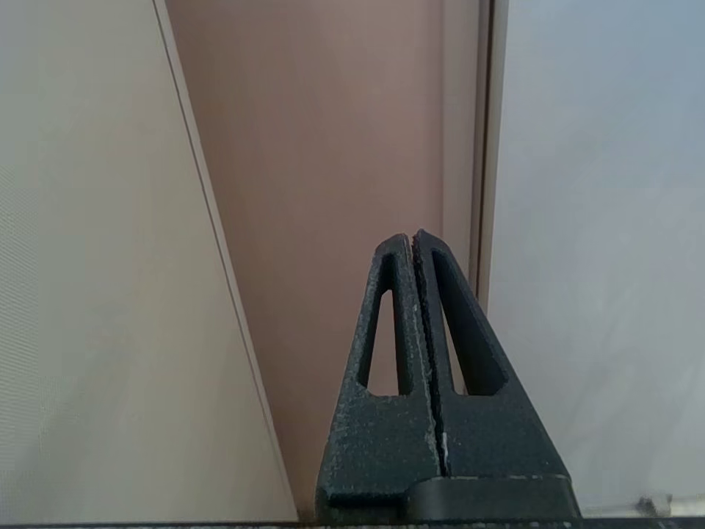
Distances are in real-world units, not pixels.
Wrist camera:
How far is the spot at (559, 80) from the spot at (543, 82)?
=> Just about 1.5 cm.
Distance, the spot at (602, 35) to the spot at (448, 220)?
=> Best guess: 23.9 cm.
What's the length of the vector from the spot at (604, 48) to the spot at (256, 302)?
=> ~49.2 cm
How far does the spot at (559, 80) lie from the point of view of this shot?
=> The spot at (559, 80) sits about 46.0 cm away.
What's the depth to the spot at (537, 166)?
=> The spot at (537, 166) sits about 50.1 cm away.
Quick one: the spot at (604, 48) or the spot at (448, 220), which is farther out from the camera?
=> The spot at (448, 220) lies farther out.
the spot at (602, 35) or the spot at (256, 302) nearer to camera
=> The spot at (602, 35).
How far from the camera would you say the spot at (543, 82) is?
=> Somewhere near 46.1 cm.
